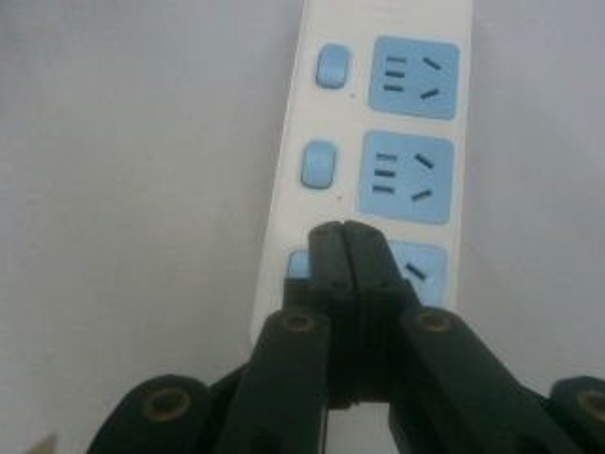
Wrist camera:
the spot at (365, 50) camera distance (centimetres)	16.6
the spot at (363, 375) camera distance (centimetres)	8.0
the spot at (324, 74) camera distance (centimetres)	16.2
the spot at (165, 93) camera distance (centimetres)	19.4
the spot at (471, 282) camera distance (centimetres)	17.3
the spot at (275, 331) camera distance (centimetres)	7.0
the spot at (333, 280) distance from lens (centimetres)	8.6
